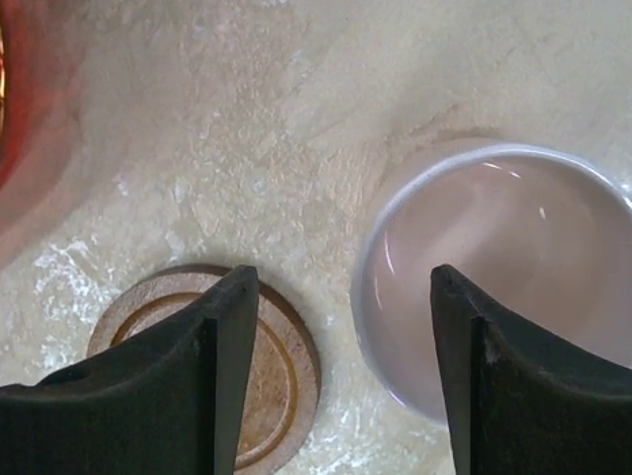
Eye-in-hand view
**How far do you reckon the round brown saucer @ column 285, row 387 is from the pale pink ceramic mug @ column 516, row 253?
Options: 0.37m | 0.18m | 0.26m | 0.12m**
0.12m

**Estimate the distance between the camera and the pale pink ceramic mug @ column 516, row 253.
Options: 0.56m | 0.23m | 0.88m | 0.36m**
0.23m

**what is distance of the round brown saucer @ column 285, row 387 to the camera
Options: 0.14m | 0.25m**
0.25m

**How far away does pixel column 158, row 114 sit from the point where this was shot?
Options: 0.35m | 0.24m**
0.24m

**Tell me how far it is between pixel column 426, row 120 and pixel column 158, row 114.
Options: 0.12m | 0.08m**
0.12m

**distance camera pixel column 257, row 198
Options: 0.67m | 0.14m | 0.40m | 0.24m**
0.24m

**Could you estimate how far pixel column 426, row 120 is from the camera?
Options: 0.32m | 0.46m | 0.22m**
0.22m

